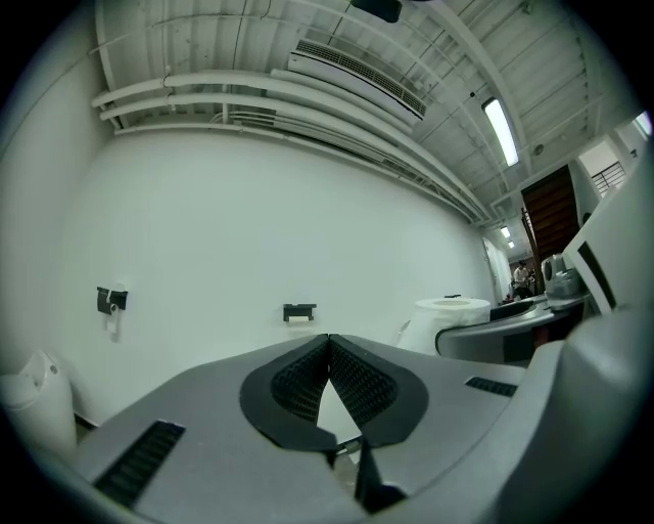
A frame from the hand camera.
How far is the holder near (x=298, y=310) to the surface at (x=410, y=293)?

It comes to 1.05m.

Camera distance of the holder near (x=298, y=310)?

About 0.90m.

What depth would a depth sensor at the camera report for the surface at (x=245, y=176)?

Roughly 1.02m.

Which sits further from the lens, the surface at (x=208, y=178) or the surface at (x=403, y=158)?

It would be the surface at (x=403, y=158).

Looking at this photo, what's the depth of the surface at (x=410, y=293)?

Looks like 1.33m.

